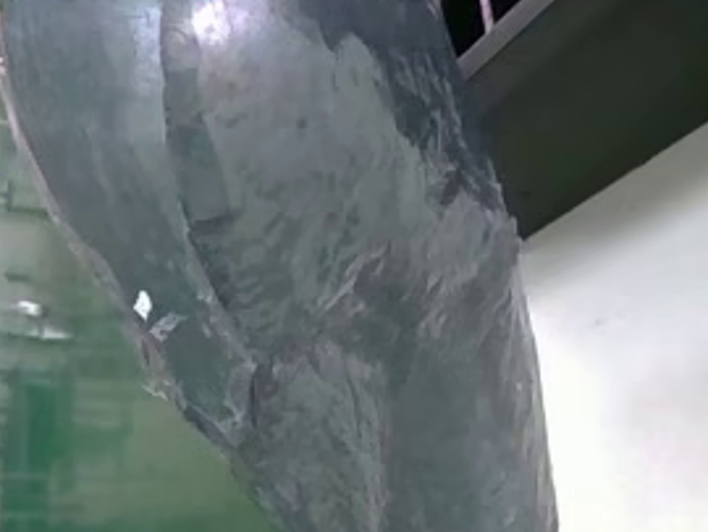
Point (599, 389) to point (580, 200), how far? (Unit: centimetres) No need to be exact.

11 cm.

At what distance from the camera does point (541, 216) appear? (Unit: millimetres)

627 mm.

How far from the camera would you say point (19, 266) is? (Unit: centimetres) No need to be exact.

575 cm.

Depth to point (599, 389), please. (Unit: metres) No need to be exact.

0.58 m.

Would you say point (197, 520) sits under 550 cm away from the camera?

Yes.

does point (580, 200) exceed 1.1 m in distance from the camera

No.

